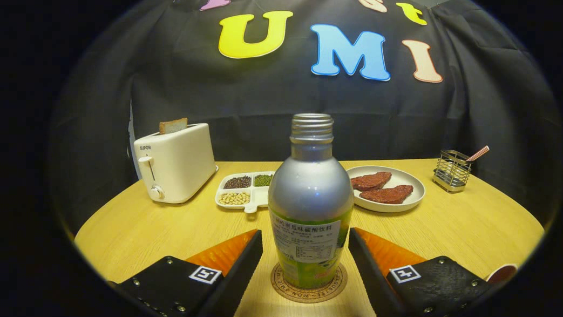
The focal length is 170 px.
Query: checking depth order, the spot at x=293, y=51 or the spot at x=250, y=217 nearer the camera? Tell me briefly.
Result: I'd say the spot at x=250, y=217.
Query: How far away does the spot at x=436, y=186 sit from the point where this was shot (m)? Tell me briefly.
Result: 0.342 m, roughly.
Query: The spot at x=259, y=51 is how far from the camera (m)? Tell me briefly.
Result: I'd estimate 0.548 m.
